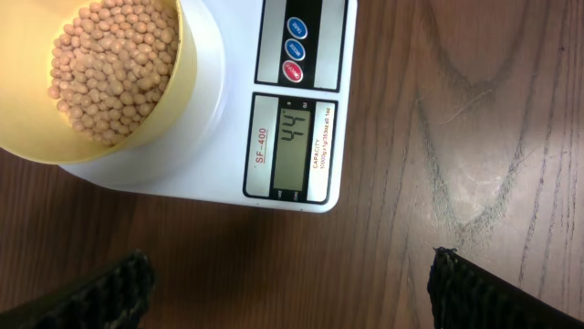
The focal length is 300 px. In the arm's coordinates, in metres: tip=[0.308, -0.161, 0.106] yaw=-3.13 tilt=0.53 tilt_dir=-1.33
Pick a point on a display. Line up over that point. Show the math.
Display: pixel (295, 118)
Where the gripper would land: (312, 223)
Error right in the picture ≈ -0.011 m
Error up in the picture ≈ 0.071 m
Picture right, in the arm's axes = (cos(yaw), sin(yaw)) = (cos(-3.13), sin(-3.13)) = (-1.000, -0.012)
Picture up, in the arm's axes = (-sin(yaw), cos(yaw)) = (0.012, -1.000)
Move = error right * picture right + error up * picture up = -0.011 * (-1.000, -0.012) + 0.071 * (0.012, -1.000) = (0.012, -0.071) m
Target = tip + move = (0.308, -0.161) + (0.012, -0.071) = (0.320, -0.232) m
Length of the move = sqrt(0.012^2 + (-0.071)^2) = 0.072 m
Lined up before the move (within 0.02 m)? 0.072 >= 0.02, so no
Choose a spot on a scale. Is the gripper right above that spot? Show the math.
Scale: pixel (248, 152)
Where the gripper would land: (312, 223)
Error right in the picture ≈ -0.040 m
Error up in the picture ≈ 0.047 m
Picture right, in the arm's axes = (cos(yaw), sin(yaw)) = (cos(-3.13), sin(-3.13)) = (-1.000, -0.012)
Picture up, in the arm's axes = (-sin(yaw), cos(yaw)) = (0.012, -1.000)
Move = error right * picture right + error up * picture up = -0.040 * (-1.000, -0.012) + 0.047 * (0.012, -1.000) = (0.041, -0.047) m
Target = tip + move = (0.308, -0.161) + (0.041, -0.047) = (0.349, -0.208) m
Length of the move = sqrt(0.041^2 + (-0.047)^2) = 0.062 m
Lined up (within 0.02 m)? 0.062 >= 0.02, so no
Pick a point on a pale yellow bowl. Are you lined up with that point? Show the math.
Pale yellow bowl: pixel (39, 137)
Where the gripper would land: (312, 223)
Error right in the picture ≈ -0.141 m
Error up in the picture ≈ 0.051 m
Picture right, in the arm's axes = (cos(yaw), sin(yaw)) = (cos(-3.13), sin(-3.13)) = (-1.000, -0.012)
Picture up, in the arm's axes = (-sin(yaw), cos(yaw)) = (0.012, -1.000)
Move = error right * picture right + error up * picture up = -0.141 * (-1.000, -0.012) + 0.051 * (0.012, -1.000) = (0.142, -0.049) m
Target = tip + move = (0.308, -0.161) + (0.142, -0.049) = (0.450, -0.210) m
Length of the move = sqrt(0.142^2 + (-0.049)^2) = 0.150 m
Lined up (within 0.02 m)? 0.150 >= 0.02, so no
